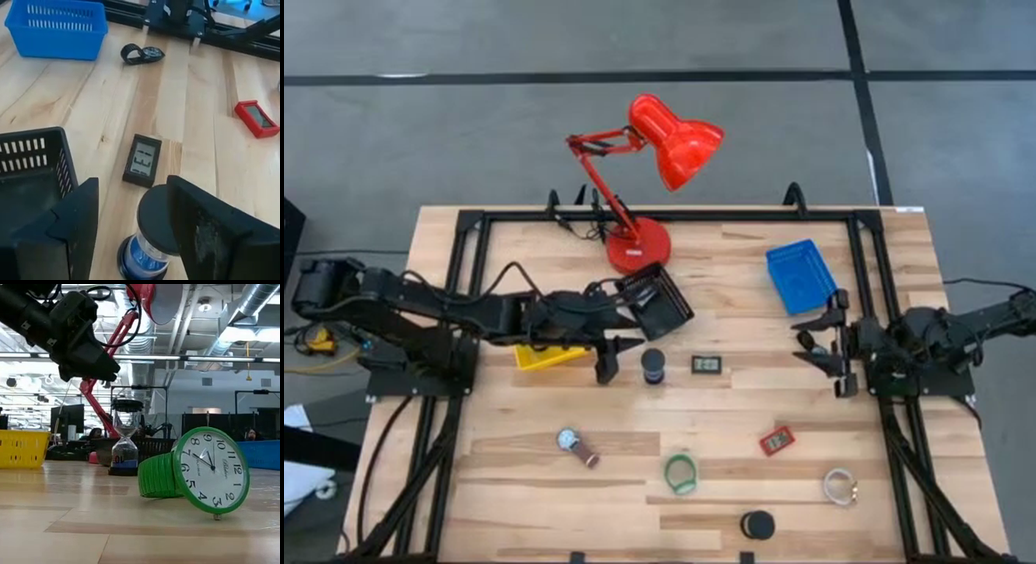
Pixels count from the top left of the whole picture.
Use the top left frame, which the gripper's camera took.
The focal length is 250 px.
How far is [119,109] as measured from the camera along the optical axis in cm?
36.2

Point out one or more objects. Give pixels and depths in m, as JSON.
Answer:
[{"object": "upright hourglass", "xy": [151, 233], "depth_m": 0.149}]

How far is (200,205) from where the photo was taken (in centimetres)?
7.9

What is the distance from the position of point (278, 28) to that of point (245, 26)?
0.141 meters

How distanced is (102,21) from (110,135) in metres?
0.223

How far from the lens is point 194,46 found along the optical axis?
1.727 feet

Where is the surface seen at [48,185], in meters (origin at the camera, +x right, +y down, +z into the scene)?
(-0.097, 0.048, 0.258)

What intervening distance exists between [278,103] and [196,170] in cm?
23.3

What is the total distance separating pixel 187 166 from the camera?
319mm

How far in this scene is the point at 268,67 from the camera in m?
0.527

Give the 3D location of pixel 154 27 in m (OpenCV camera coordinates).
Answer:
(0.028, -0.227, 0.516)

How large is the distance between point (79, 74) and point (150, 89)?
11.7cm

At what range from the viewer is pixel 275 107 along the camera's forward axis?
439mm

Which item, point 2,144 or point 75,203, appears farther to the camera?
point 2,144

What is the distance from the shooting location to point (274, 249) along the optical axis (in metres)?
0.049

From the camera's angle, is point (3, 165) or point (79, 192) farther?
point (3, 165)

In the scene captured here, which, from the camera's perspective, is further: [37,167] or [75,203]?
[37,167]

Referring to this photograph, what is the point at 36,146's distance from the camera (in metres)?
0.248
